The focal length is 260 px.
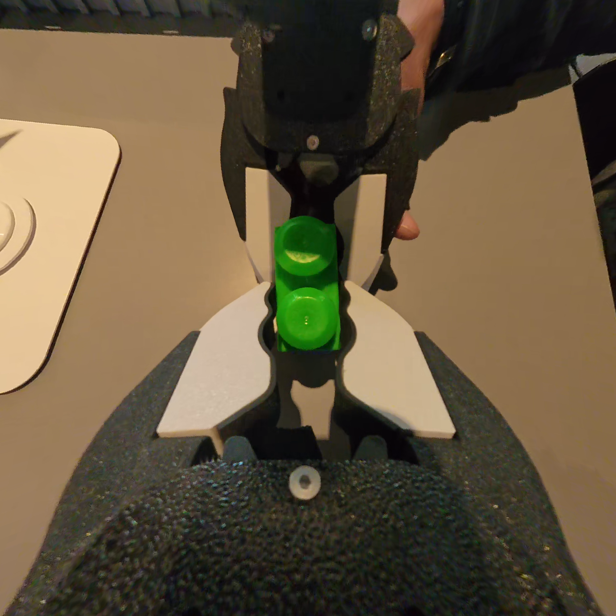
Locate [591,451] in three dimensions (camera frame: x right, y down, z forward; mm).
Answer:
(186, 94, 169)

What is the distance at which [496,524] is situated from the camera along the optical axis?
0.145ft

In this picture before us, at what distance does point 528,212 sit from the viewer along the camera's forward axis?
8.46 inches

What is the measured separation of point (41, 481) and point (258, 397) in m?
0.201

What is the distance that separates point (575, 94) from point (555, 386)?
0.289 meters

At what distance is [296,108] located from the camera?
4.60 inches

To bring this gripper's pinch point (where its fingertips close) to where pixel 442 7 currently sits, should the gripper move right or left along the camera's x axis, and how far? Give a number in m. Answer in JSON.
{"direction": "right", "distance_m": 0.082}

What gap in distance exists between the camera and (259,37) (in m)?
0.108

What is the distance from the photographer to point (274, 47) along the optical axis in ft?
0.357

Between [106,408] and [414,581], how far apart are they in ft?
0.678

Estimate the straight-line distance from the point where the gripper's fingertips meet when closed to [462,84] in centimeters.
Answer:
26.1

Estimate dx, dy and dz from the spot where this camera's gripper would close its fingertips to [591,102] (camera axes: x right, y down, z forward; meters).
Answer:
(0.268, -0.183, 0.101)

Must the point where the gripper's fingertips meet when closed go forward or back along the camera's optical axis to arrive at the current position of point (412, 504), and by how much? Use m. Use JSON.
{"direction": "back", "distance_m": 0.097}

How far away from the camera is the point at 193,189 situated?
220 millimetres

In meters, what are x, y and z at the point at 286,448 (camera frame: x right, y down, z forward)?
(-0.014, 0.092, 0.169)

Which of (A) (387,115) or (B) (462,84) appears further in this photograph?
(B) (462,84)

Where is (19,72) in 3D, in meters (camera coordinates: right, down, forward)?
(-0.281, -0.229, 0.251)

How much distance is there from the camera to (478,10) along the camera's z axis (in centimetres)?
16.2

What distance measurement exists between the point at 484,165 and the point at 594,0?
12.2cm

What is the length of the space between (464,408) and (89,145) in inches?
12.94

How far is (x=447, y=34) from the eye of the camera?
16.9 cm

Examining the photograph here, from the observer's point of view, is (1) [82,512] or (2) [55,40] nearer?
(1) [82,512]

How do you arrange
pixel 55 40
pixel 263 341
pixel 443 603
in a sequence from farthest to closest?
pixel 55 40
pixel 263 341
pixel 443 603

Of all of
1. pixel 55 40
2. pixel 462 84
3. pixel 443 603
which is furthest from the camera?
pixel 55 40

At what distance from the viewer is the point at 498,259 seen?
0.204m

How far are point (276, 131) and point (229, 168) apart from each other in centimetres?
3.2

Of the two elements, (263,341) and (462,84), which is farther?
(462,84)
